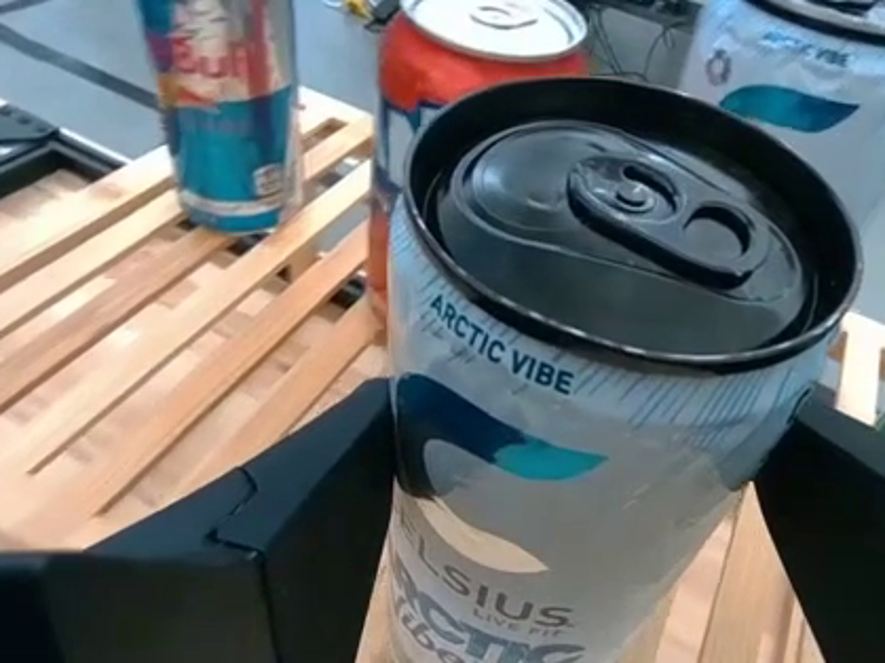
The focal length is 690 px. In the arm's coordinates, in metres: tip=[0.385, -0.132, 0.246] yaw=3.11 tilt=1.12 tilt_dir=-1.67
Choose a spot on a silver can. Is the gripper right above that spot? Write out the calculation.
Silver can: pixel (628, 252)
Where the gripper would land: (583, 411)
Offset right in the image ≈ -0.003 m
Offset up in the image ≈ -0.003 m
Image right, in the arm's axes = (cos(yaw), sin(yaw)) = (cos(3.11), sin(3.11)) = (-1.000, 0.032)
Image up, in the arm's axes = (-sin(yaw), cos(yaw)) = (-0.032, -1.000)
Move = offset right · image right + offset up · image up = -0.003 · (-1.000, 0.032) + (-0.003) · (-0.032, -1.000) = (0.003, 0.003) m
Goal = tip + move = (0.385, -0.132) + (0.003, 0.003) = (0.388, -0.129) m
Distance to move = √(0.003² + 0.003²) = 0.004 m
Lined up (within 0.02 m)? 0.004 < 0.02, so yes
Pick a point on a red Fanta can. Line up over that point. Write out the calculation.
Red Fanta can: pixel (482, 32)
Where the gripper would land: (583, 411)
Offset right in the image ≈ -0.021 m
Offset up in the image ≈ 0.119 m
Image right, in the arm's axes = (cos(yaw), sin(yaw)) = (cos(3.11), sin(3.11)) = (-1.000, 0.032)
Image up, in the arm's axes = (-sin(yaw), cos(yaw)) = (-0.032, -1.000)
Move = offset right · image right + offset up · image up = -0.021 · (-1.000, 0.032) + 0.119 · (-0.032, -1.000) = (0.017, -0.120) m
Goal = tip + move = (0.385, -0.132) + (0.017, -0.120) = (0.402, -0.252) m
Distance to move = √(0.017² + (-0.120)²) = 0.121 m
Lined up to begin with (within 0.02 m)? 0.121 ≥ 0.02, so no
